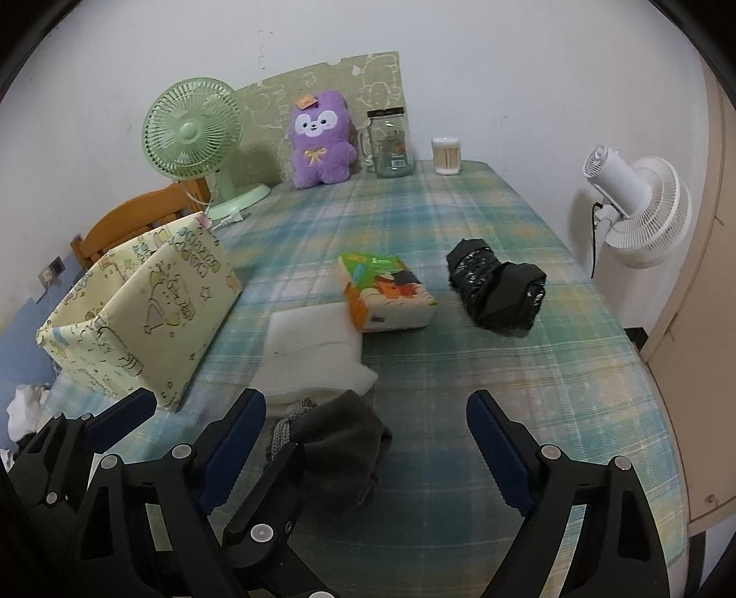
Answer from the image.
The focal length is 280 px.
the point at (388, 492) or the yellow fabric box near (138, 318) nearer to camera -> The point at (388, 492) is nearer.
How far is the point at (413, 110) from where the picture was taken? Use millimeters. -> That's 500 mm.
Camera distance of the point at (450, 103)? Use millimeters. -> 474 mm or so.
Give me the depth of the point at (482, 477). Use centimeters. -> The camera is 12.0 cm from the point at (482, 477).
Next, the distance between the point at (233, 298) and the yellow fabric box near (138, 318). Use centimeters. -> It comes to 12.4 cm.
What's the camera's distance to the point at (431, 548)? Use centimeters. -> The point at (431, 548) sits about 9.8 cm away.
